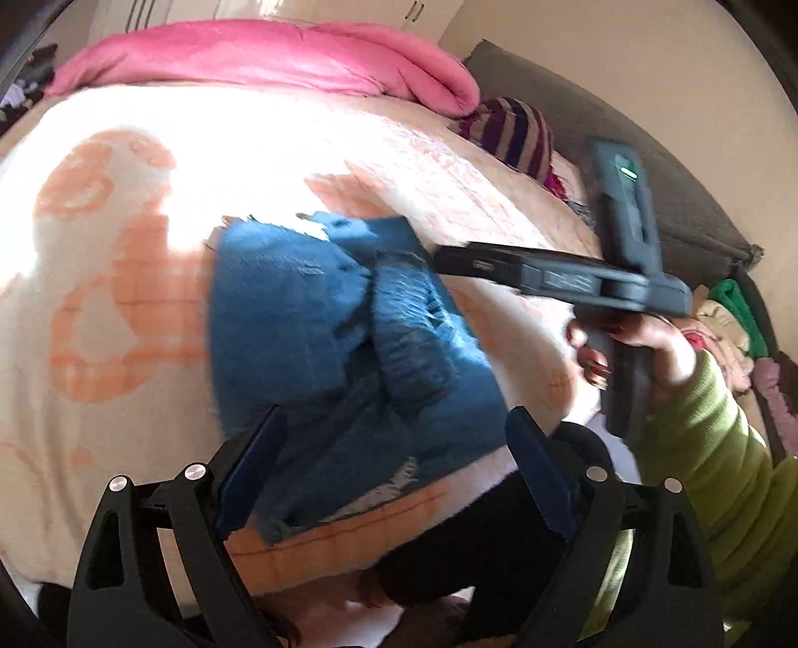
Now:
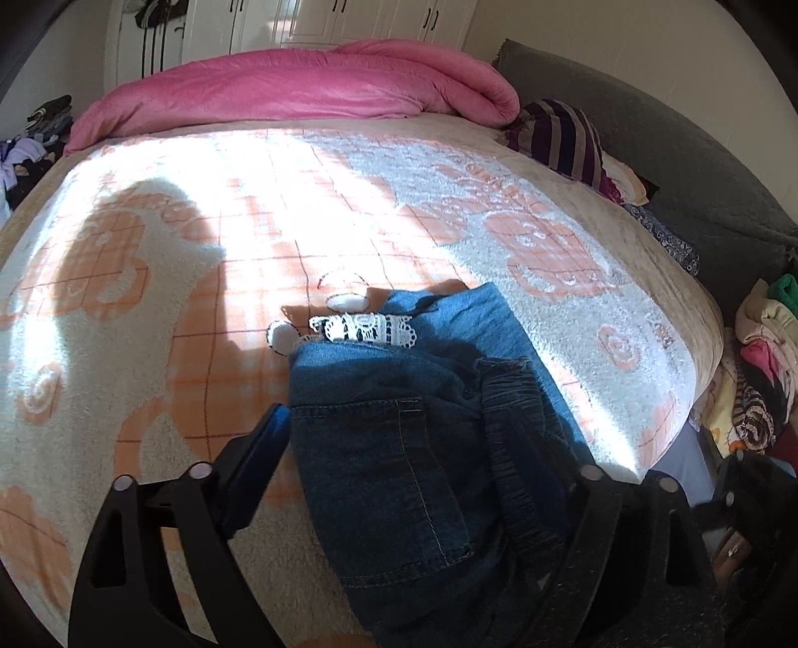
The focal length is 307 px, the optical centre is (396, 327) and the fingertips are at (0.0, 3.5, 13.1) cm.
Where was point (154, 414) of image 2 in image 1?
[95, 287]
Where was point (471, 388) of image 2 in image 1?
[367, 270]
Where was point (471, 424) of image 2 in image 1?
[359, 290]
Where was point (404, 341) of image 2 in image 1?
[318, 235]
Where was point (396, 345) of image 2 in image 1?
[310, 235]
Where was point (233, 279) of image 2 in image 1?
[183, 194]
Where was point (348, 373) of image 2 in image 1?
[264, 241]
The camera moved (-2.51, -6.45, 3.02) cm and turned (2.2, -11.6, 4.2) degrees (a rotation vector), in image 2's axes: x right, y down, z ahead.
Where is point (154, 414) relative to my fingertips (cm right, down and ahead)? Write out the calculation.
Same point in image 1: (95, 287)
Lens distortion: too large to triangulate
Estimated depth ≈ 14.5 cm
Right of the camera ≈ -15.6 cm
Down from the camera ≈ 5.6 cm
From the fingertips = (right, down, depth) − fingertips = (-15.6, 5.6, 14.5) − (0.0, 3.5, 13.1) = (-15.6, 2.1, 1.4) cm
Between the fingers? no
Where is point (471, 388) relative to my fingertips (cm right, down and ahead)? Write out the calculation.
Same point in image 1: (367, 270)
Lens distortion: small
With the camera's turn undone = (367, 270) rotated by (-2.2, 11.6, -4.2) degrees = (426, 282)
Disparity in y = 282 − 388 = -106 px
Pixels from centre = 282 − 327 = -45 px
Depth = (focal length × move down − pixels from centre × move ahead) / disparity = (307 × (-6.45) − (-45) × 3.02) / (-106) = (-1980.15 − (-135.9)) / (-106) = -1844.25 / (-106) = 17.4 cm
Right of the camera ≈ 4.4 cm
Down from the camera ≈ 3.5 cm
From the fingertips = (right, down, depth) − fingertips = (4.4, 3.5, 17.4) − (0.0, 3.5, 13.1) = (4.4, 0.0, 4.3) cm
Between the fingers? no
